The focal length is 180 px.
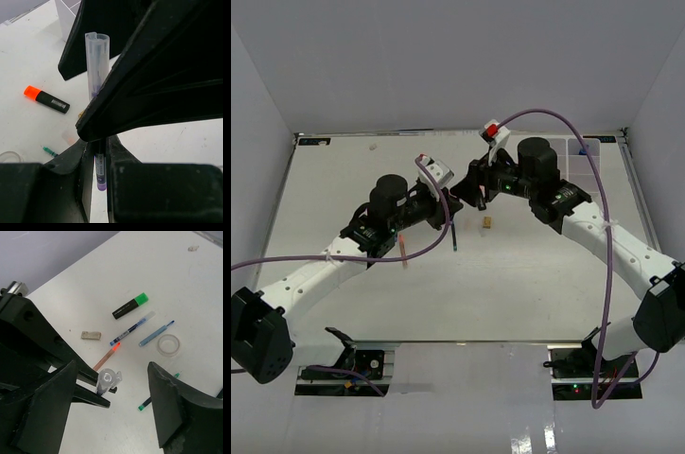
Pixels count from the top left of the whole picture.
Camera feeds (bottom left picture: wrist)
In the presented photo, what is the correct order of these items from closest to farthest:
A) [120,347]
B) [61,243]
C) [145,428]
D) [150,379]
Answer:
[150,379] → [145,428] → [120,347] → [61,243]

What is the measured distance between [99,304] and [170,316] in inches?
8.38

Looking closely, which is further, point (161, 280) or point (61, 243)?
point (61, 243)

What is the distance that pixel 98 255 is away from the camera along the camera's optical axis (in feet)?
2.128

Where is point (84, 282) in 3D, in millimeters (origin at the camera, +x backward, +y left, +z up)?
(-609, 88, 198)

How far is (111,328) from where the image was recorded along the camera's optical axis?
1.641ft

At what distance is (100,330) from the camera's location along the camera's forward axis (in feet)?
1.669

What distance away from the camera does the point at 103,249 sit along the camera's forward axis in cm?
65.4

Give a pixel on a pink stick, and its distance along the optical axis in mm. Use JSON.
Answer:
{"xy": [107, 357], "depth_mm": 460}

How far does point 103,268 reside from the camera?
24.05 inches

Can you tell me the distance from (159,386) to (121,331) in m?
0.384

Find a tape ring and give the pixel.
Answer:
(168,345)

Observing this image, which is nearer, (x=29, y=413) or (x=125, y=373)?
(x=29, y=413)

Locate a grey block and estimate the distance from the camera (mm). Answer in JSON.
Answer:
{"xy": [90, 335], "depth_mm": 500}

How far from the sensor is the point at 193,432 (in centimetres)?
5.9

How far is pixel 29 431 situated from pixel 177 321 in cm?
43.5

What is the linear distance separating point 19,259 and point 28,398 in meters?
0.678

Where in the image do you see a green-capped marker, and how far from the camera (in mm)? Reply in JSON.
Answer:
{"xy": [130, 305], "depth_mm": 495}

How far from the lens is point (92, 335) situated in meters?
0.499

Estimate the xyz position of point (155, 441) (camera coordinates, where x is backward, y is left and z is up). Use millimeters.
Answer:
(-354, -88, -198)

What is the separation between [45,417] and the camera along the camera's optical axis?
87 mm
